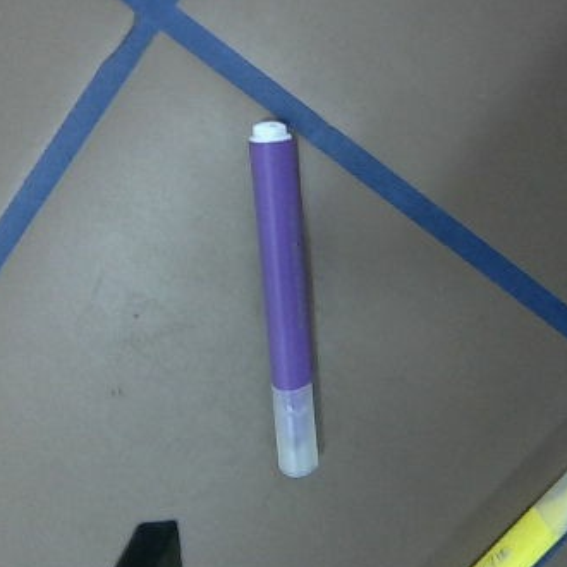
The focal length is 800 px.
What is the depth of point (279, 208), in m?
0.283
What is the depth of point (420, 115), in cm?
28.6
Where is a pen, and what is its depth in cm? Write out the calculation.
Pixel: (280, 298)
Opposite edges: (270, 120), (303, 476)
Apparent size = sqrt((303 - 270)^2 + (476 - 120)^2) = 358 px
Actual size ≈ 13.8 cm
Depth = focal length * actual size / apparent size = 800 * 13.8 / 358 = 30.8 cm
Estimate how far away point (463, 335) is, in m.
0.304
